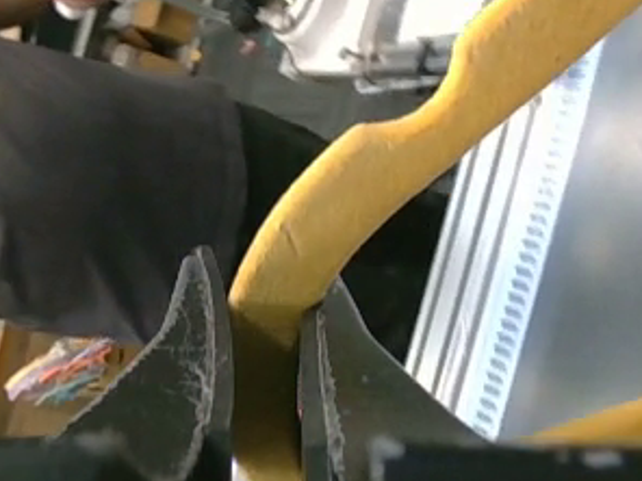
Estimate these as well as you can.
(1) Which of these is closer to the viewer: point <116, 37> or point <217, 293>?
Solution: Pretty sure it's point <217, 293>.
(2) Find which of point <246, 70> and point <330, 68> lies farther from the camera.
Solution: The more distant is point <246, 70>.
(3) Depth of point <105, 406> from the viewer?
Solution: Maybe 0.086m.
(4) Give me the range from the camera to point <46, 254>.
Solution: The depth is 0.919m.
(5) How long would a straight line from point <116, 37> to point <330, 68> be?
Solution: My estimate is 2.605m.
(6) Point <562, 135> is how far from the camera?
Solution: Around 0.684m.
